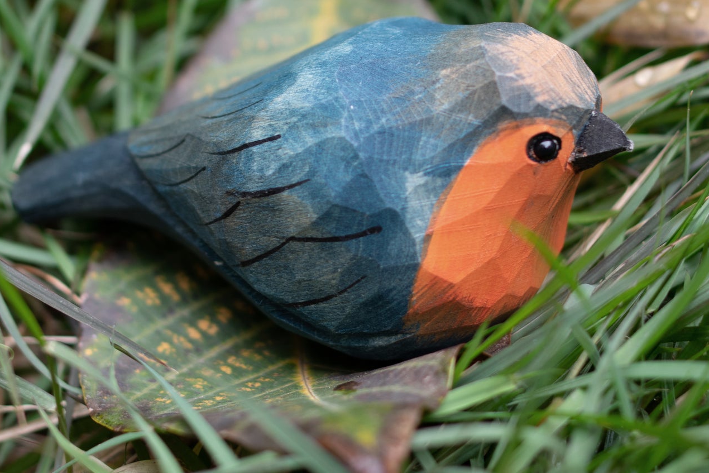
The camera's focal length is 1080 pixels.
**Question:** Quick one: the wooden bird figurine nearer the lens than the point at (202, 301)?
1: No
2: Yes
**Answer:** 2: Yes

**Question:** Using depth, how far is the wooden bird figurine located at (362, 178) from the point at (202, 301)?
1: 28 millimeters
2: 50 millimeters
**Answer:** 2: 50 millimeters

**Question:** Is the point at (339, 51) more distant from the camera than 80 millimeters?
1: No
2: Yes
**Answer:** 2: Yes

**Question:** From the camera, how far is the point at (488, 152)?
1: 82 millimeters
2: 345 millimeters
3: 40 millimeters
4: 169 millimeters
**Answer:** 4: 169 millimeters

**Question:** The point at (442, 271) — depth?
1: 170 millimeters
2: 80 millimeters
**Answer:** 1: 170 millimeters

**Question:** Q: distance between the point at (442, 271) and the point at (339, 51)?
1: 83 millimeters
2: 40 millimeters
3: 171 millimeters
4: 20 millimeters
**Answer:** 2: 40 millimeters

